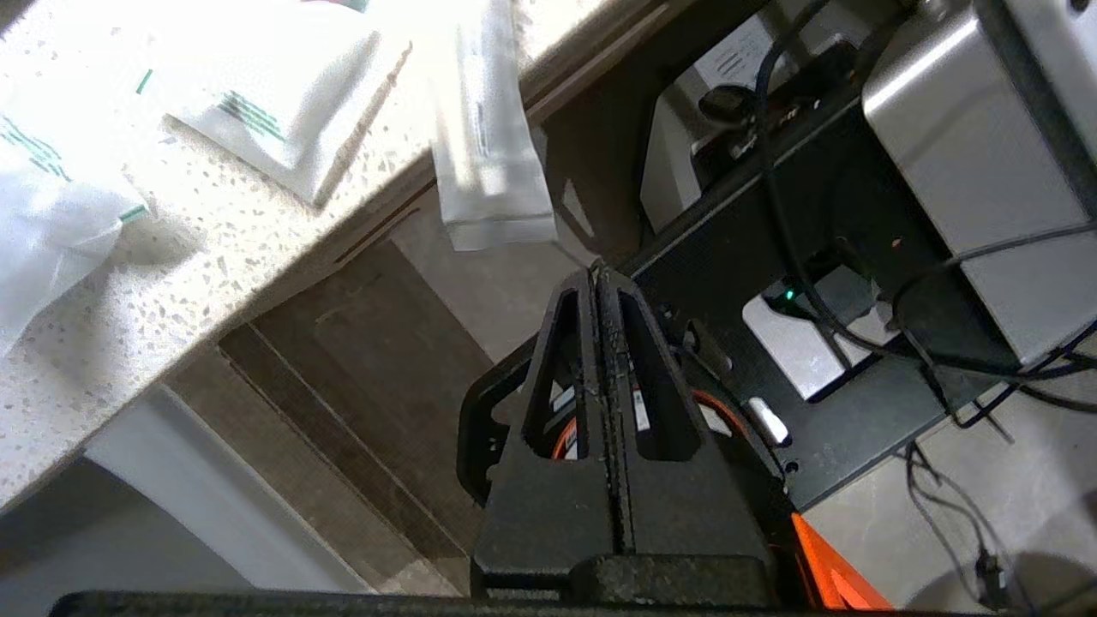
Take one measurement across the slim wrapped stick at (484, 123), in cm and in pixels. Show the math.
True size ≈ 3.3 cm
Endpoints: (436, 133), (525, 116)
Apparent size = √((525 − 436)² + (133 − 116)²) = 91 px
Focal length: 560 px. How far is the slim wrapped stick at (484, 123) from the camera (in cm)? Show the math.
Depth = focal length × true size ÷ apparent size = 560 × 3.3 ÷ 91 = 20.3 cm
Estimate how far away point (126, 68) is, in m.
0.204
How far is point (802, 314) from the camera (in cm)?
24.8
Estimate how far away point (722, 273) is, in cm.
24.3
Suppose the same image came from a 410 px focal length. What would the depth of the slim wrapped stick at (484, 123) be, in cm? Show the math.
Depth = focal length × true size ÷ apparent size = 410 × 3.3 ÷ 91 = 14.9 cm
